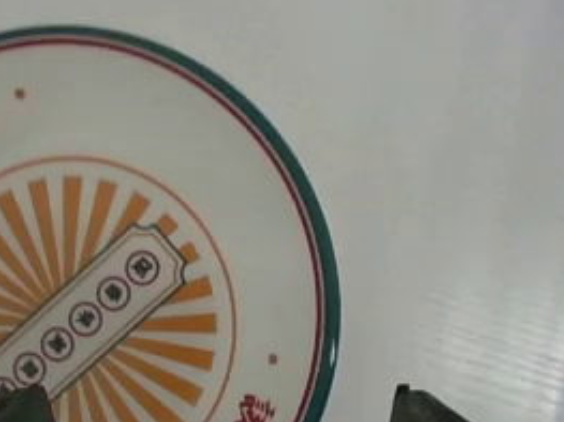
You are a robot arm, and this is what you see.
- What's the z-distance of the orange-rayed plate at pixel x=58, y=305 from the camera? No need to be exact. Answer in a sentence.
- The depth of the orange-rayed plate at pixel x=58, y=305 is 0.30 metres.
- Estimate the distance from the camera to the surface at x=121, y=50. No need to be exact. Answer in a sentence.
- Looking through the camera, the surface at x=121, y=50 is about 0.30 metres away.
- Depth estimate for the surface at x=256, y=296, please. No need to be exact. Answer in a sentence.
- The surface at x=256, y=296 has a depth from the camera of 0.29 metres.
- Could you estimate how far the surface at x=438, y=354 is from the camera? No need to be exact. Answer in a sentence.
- Looking through the camera, the surface at x=438, y=354 is about 0.29 metres away.
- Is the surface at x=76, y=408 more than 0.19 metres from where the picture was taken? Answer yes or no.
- Yes
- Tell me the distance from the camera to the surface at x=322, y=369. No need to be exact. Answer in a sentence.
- Measured from the camera, the surface at x=322, y=369 is 0.28 metres away.
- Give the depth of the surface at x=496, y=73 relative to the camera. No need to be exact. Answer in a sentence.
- The distance between the lens and the surface at x=496, y=73 is 0.31 metres.
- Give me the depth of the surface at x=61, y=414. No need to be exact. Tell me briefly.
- The depth of the surface at x=61, y=414 is 0.30 metres.
